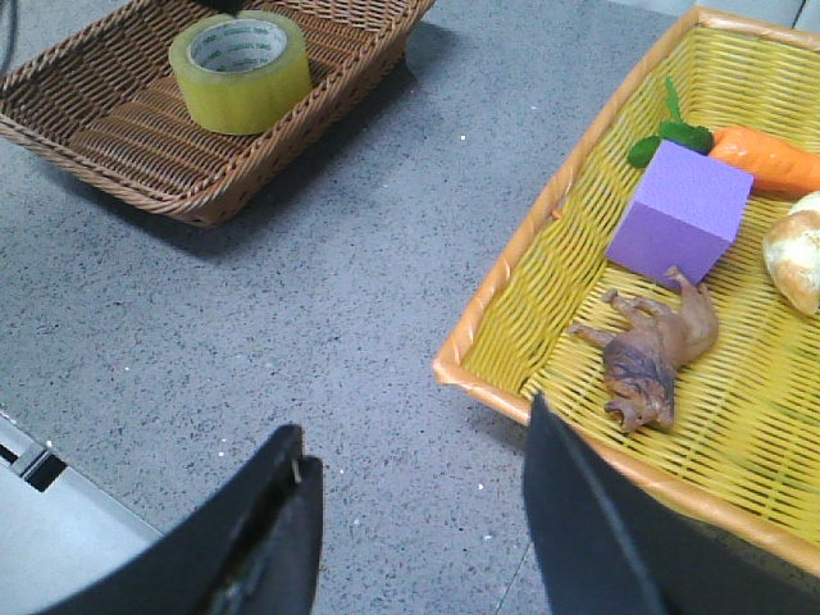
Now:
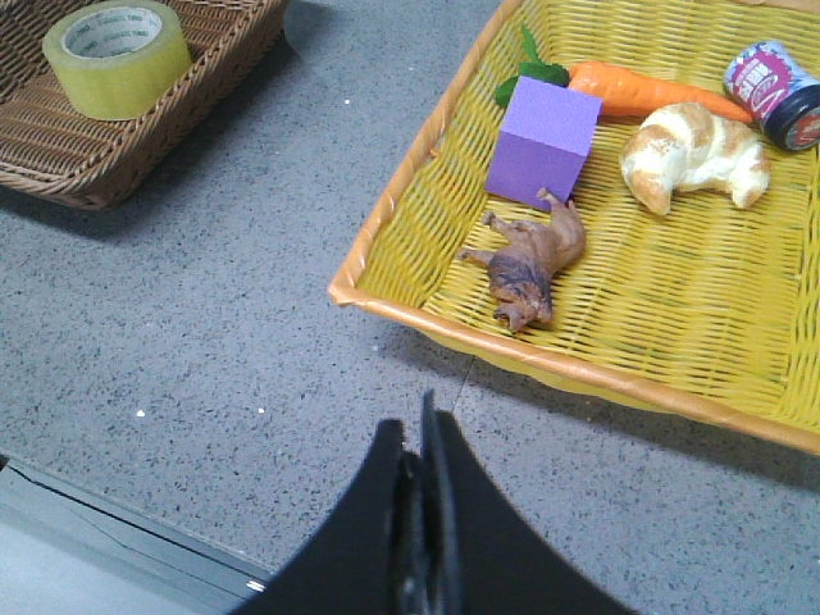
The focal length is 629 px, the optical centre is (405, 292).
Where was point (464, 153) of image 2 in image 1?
[587, 214]
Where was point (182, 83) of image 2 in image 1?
[302, 109]
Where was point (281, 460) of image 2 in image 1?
[357, 532]
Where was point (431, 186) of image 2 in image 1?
[549, 251]
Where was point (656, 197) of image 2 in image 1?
[804, 295]
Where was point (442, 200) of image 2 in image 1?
[559, 267]
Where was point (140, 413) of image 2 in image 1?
[220, 453]
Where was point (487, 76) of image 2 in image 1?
[622, 132]
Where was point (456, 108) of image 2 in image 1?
[585, 165]
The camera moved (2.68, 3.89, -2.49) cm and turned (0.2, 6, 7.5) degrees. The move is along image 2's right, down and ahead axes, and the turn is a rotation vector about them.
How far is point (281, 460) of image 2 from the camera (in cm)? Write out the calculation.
Match in image 1: (357, 532)
Lens distortion: small
Without the rotation = (357, 532) rotated by (-0.2, -6, -7.5) degrees = (323, 546)
Shift in y = 546 - 460 = 86 px
Pixels from centre = 546 - 292 = 254 px
Depth = (focal length * move down - pixels from centre * move ahead) / shift = (629 * 3.89 - 254 * (-2.49)) / 86 = (2446.81 - (-632.46)) / 86 = 3079.27 / 86 = 35.8 cm
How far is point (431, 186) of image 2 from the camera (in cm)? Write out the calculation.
Match in image 1: (549, 251)
Lens distortion: small
Without the rotation = (549, 251) rotated by (-0.2, -6, -7.5) degrees = (475, 240)
Shift in y = 240 - 186 = 54 px
Pixels from centre = 240 - 292 = -52 px
Depth = (focal length * move down - pixels from centre * move ahead) / shift = (629 * 3.89 - (-52) * (-2.49)) / 54 = (2446.81 - 129.48) / 54 = 2317.33 / 54 = 42.9 cm
